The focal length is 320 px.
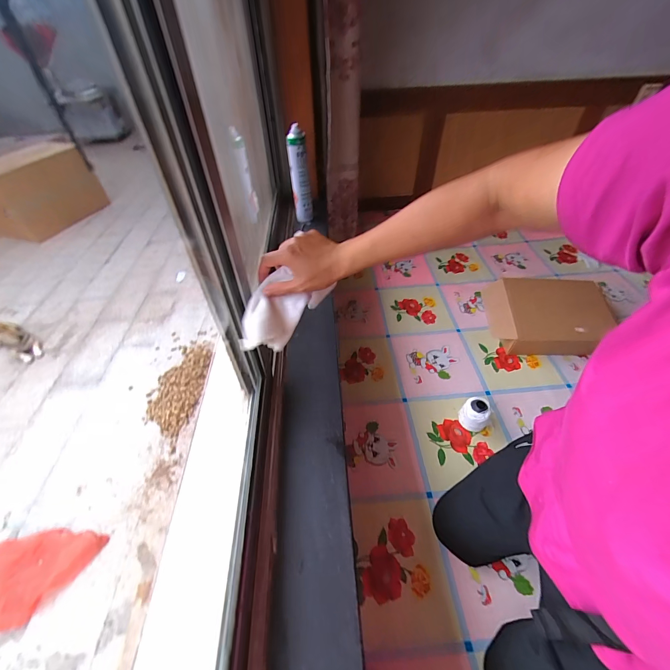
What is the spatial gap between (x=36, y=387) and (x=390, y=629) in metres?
1.911

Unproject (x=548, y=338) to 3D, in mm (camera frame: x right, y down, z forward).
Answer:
(708, 11, 1059)

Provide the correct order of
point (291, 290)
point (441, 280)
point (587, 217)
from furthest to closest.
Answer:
point (441, 280) → point (291, 290) → point (587, 217)

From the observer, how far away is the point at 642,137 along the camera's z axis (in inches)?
8.07

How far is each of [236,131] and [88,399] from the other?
1.568 metres

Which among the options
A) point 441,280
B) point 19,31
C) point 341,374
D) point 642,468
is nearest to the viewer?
point 642,468

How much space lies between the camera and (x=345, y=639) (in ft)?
1.404

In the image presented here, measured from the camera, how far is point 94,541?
4.097 feet

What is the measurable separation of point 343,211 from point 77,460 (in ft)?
5.582

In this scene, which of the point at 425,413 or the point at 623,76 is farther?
the point at 623,76

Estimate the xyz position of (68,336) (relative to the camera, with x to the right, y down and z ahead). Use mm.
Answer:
(-1524, 8, 1828)

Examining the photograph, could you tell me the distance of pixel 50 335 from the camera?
178.6 cm

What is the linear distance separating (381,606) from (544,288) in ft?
3.465

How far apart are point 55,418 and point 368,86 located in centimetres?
207.5

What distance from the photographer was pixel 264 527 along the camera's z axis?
1.701 ft

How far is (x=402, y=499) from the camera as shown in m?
0.809

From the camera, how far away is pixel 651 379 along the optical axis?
0.190 meters

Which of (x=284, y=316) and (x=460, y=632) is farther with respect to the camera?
(x=460, y=632)

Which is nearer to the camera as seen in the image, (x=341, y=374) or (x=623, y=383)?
(x=623, y=383)

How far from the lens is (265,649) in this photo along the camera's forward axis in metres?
0.422

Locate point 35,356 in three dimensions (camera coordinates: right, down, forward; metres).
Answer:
(-1.572, 0.114, 1.679)

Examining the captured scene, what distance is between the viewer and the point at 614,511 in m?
0.215

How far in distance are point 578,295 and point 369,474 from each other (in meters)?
0.921
